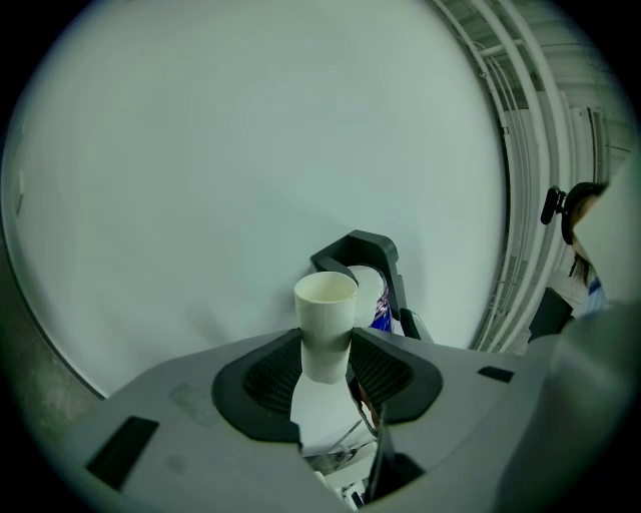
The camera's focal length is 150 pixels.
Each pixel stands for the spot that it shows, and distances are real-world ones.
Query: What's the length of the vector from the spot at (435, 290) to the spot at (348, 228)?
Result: My estimate is 41.4 cm.
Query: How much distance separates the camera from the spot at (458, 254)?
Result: Somewhere near 45.4 cm.
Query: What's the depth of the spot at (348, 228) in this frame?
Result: It's about 26.0 cm away.
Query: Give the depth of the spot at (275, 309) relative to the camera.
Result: Approximately 25.2 cm.
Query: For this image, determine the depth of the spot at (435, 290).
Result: Maybe 43.8 cm.
